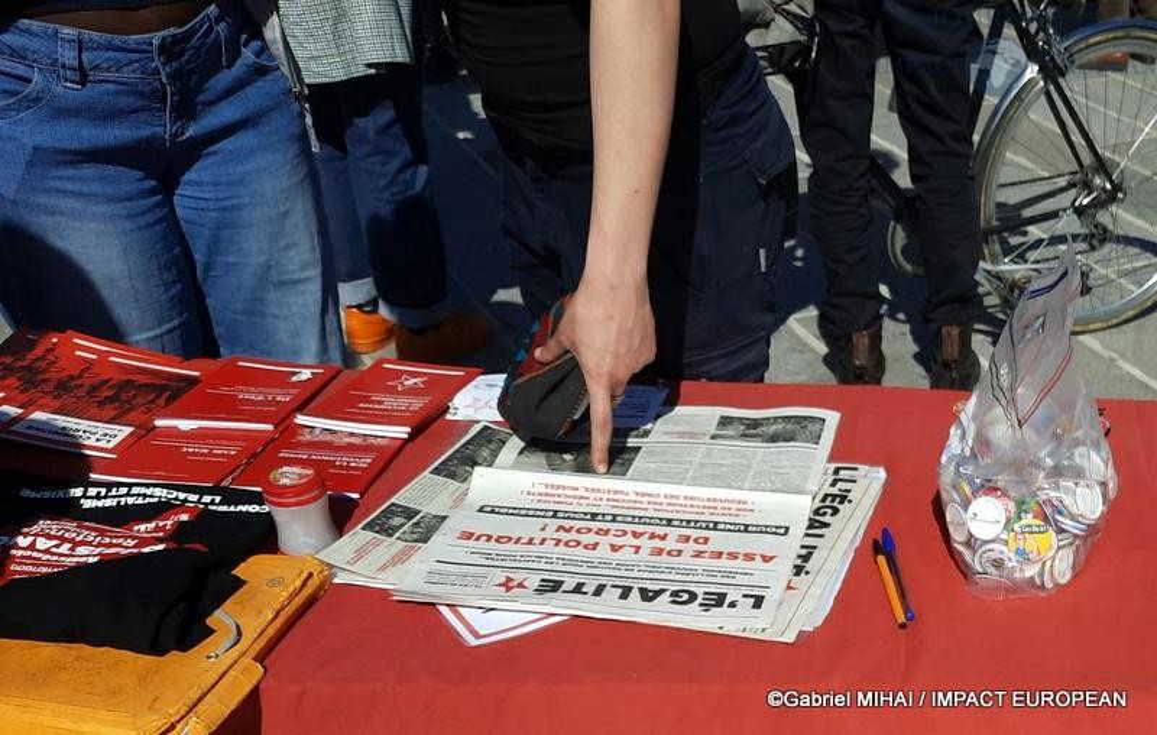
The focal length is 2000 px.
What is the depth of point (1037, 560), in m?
1.624
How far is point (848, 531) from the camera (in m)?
1.746
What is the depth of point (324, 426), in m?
2.021
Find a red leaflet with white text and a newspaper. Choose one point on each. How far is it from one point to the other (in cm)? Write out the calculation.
Red leaflet with white text: pixel (248, 395), depth ~ 208.7 cm
Newspaper: pixel (613, 549), depth ~ 175.3 cm
Difference in the image plane ~ 39.8 cm
Depth difference = 208.7 - 175.3 = 33.4 cm
Distance = sqrt(difference in the image plane**2 + depth difference**2) = sqrt(39.8**2 + 33.4**2) = 52.0 cm
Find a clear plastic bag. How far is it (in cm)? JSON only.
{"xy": [1029, 453], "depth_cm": 165.8}
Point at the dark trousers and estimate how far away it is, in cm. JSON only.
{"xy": [684, 239], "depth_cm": 200.8}
